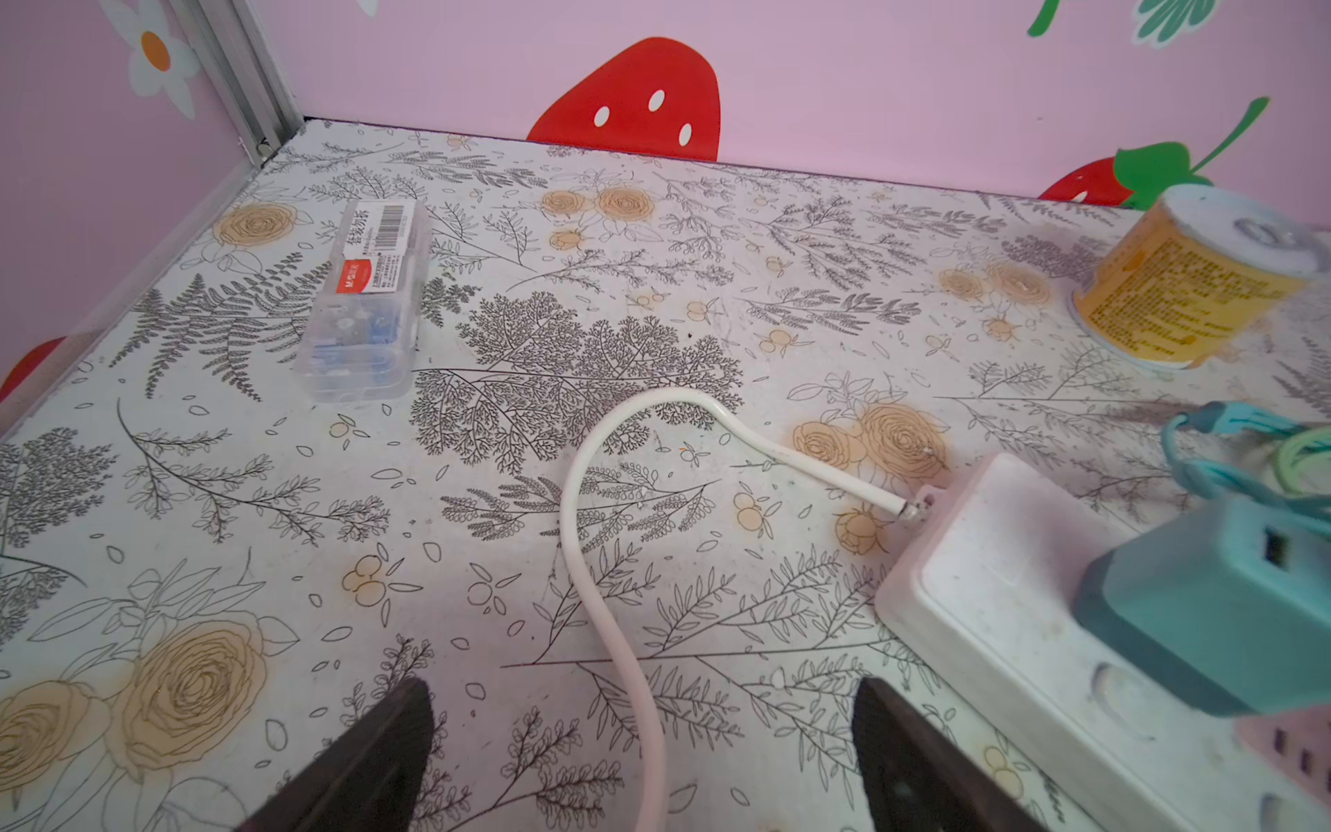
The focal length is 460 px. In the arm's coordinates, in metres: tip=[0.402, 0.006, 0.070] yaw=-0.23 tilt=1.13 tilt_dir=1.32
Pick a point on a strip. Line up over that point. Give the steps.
Strip: pixel (1007, 577)
Spot straight below the gripper: (631, 746)
Offset right in the picture ≈ 0.121 m
Offset up in the picture ≈ 0.040 m
Picture right, in the arm's axes = (cos(yaw), sin(yaw)) = (cos(-0.23), sin(-0.23)) = (0.974, -0.228)
Picture up, in the arm's axes = (-sin(yaw), cos(yaw)) = (0.228, 0.974)
Move = offset right * picture right + offset up * picture up = 0.121 * (0.974, -0.228) + 0.040 * (0.228, 0.974) = (0.127, 0.011) m
Goal = tip + move = (0.402, 0.006) + (0.127, 0.011) = (0.529, 0.017) m
Distance to move = sqrt(0.127^2 + 0.011^2) = 0.127 m
Lined up before moving (within 0.02 m)? 0.127 >= 0.02, so no
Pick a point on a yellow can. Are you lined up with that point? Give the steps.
Yellow can: pixel (1194, 288)
Spot straight below the gripper: (631, 746)
Offset right in the picture ≈ 0.280 m
Offset up in the picture ≈ 0.178 m
Picture right, in the arm's axes = (cos(yaw), sin(yaw)) = (cos(-0.23), sin(-0.23)) = (0.974, -0.228)
Picture up, in the arm's axes = (-sin(yaw), cos(yaw)) = (0.228, 0.974)
Move = offset right * picture right + offset up * picture up = 0.280 * (0.974, -0.228) + 0.178 * (0.228, 0.974) = (0.313, 0.110) m
Goal = tip + move = (0.402, 0.006) + (0.313, 0.110) = (0.715, 0.116) m
Distance to move = sqrt(0.313^2 + 0.110^2) = 0.332 m
Lined up (within 0.02 m)? 0.332 >= 0.02, so no
